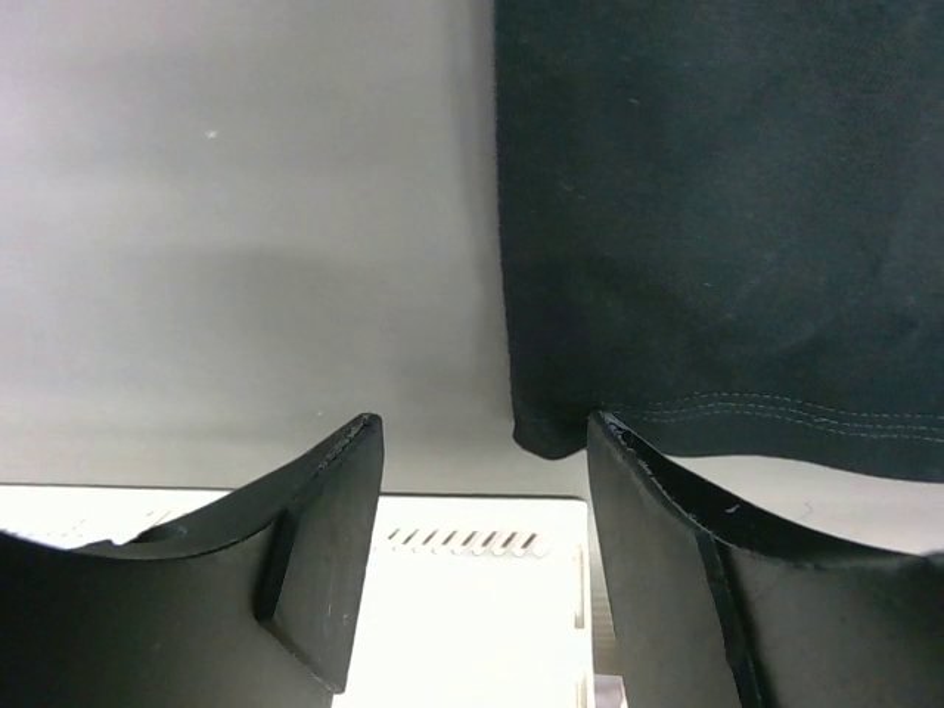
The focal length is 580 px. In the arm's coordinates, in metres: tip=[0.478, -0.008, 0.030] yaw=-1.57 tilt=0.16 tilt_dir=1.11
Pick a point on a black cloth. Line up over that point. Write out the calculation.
Black cloth: pixel (723, 165)
Spot straight below the gripper: (488, 399)
Error right in the picture ≈ 0.041 m
Error up in the picture ≈ 0.071 m
Picture right, in the arm's axes = (cos(yaw), sin(yaw)) = (cos(-1.57), sin(-1.57)) = (0.001, -1.000)
Picture up, in the arm's axes = (-sin(yaw), cos(yaw)) = (1.000, 0.001)
Move = error right * picture right + error up * picture up = 0.041 * (0.001, -1.000) + 0.071 * (1.000, 0.001) = (0.071, -0.041) m
Goal = tip + move = (0.478, -0.008) + (0.071, -0.041) = (0.549, -0.049) m
Distance to move = sqrt(0.071^2 + (-0.041)^2) = 0.082 m
Lined up to begin with (within 0.02 m)? 0.082 >= 0.02, so no
